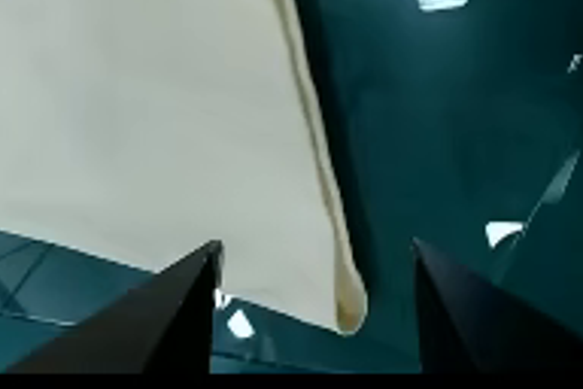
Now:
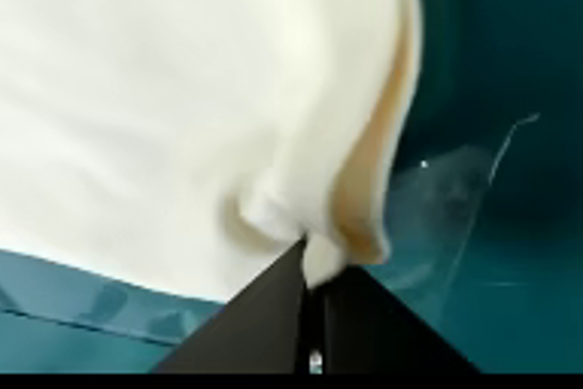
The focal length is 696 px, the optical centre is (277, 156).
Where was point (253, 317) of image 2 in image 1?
on the gripper
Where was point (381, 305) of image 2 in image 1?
on the gripper
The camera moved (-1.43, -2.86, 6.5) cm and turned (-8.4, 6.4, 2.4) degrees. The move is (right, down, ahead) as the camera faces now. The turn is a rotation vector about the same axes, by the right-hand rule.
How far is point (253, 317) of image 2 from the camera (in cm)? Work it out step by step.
Same point in image 1: it moves with the camera, so can't triangulate
Depth by eye ≈ 12.2 cm
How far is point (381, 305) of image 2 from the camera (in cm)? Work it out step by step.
Same point in image 1: it moves with the camera, so can't triangulate
Depth by eye ≈ 13.0 cm
